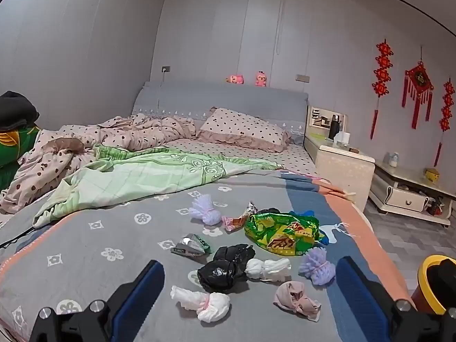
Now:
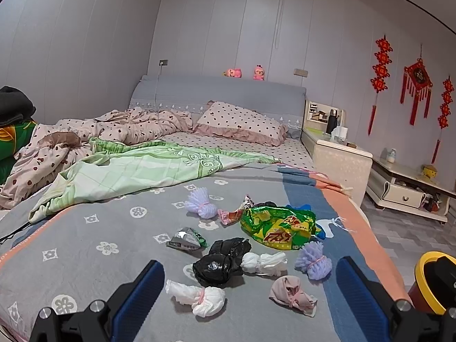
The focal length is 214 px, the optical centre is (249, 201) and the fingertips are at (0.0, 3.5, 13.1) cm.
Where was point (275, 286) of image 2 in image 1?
[279, 292]
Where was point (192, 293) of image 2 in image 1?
[197, 298]
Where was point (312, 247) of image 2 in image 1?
[315, 253]
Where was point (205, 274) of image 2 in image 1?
[209, 280]
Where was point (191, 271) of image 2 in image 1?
[195, 277]
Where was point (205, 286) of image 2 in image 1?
[210, 292]
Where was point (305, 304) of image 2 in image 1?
[309, 309]
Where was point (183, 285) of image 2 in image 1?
[188, 291]
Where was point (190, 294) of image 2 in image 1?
[195, 299]
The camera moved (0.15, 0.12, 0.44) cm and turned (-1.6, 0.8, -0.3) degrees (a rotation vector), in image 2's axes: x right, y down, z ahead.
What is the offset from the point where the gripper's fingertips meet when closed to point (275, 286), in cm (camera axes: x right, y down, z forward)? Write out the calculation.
Match in image 1: (279, 292)
Lens distortion: small
With the camera's turn undone = (279, 292) rotated by (1.6, -0.8, 0.3) degrees = (275, 285)
Parallax in y = 285 − 286 = -1 px, too small to triangulate
Depth by eye ≈ 30.6 cm
Right of the camera ≈ 3.9 cm
Down from the camera ≈ 12.9 cm
From the fingertips = (right, down, depth) − fingertips = (3.9, 12.9, 30.6) − (0.0, 3.5, 13.1) = (3.9, 9.4, 17.5) cm
If I closed now, would that point be between the fingertips? no
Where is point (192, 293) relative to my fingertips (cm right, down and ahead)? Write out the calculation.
Match in image 1: (197, 298)
Lens distortion: too large to triangulate
Depth by eye ≈ 25.8 cm
Right of the camera ≈ -7.6 cm
Down from the camera ≈ 12.1 cm
From the fingertips = (right, down, depth) − fingertips = (-7.6, 12.1, 25.8) − (0.0, 3.5, 13.1) = (-7.6, 8.6, 12.7) cm
If I closed now, would that point be between the fingertips? no
